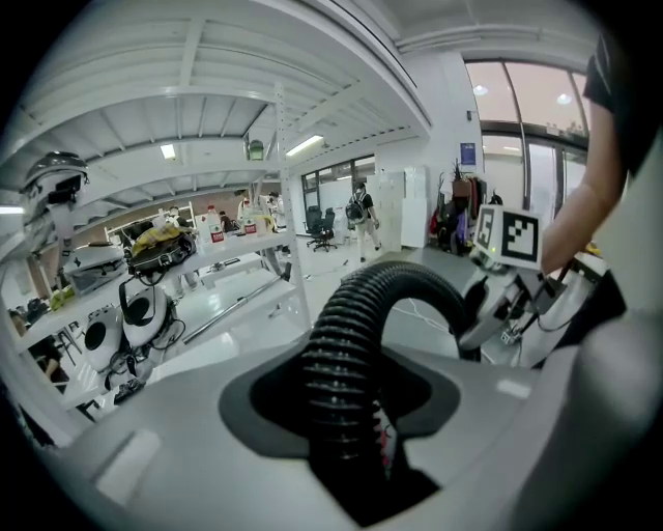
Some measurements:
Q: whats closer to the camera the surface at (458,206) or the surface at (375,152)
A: the surface at (458,206)
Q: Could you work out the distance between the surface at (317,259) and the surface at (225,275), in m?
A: approx. 2.47 meters
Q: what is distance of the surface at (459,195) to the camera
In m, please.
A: approx. 2.20 meters
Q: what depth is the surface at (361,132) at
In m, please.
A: approx. 2.99 meters
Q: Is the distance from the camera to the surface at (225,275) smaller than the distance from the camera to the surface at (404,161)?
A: yes
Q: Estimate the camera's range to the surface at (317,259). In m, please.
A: approx. 3.62 meters
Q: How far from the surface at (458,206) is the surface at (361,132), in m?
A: approx. 2.70 meters
